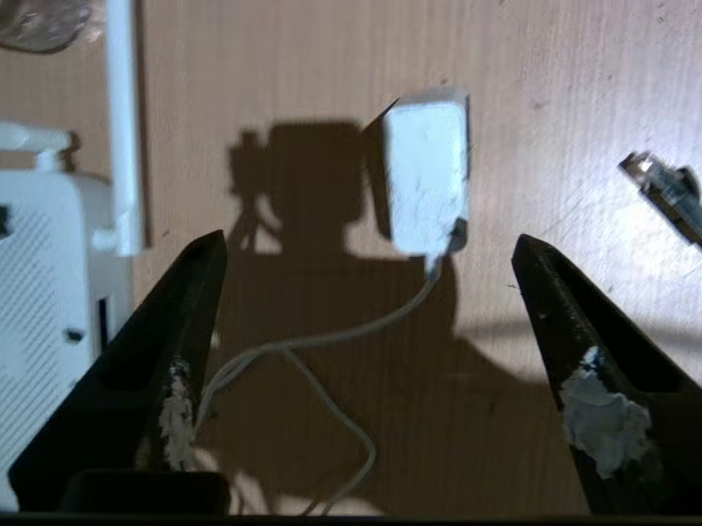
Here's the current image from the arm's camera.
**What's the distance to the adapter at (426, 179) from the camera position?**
Looks like 0.172 m.

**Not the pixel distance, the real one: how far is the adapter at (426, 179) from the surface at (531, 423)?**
That's roughly 0.139 m.

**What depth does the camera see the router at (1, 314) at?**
About 0.262 m from the camera.

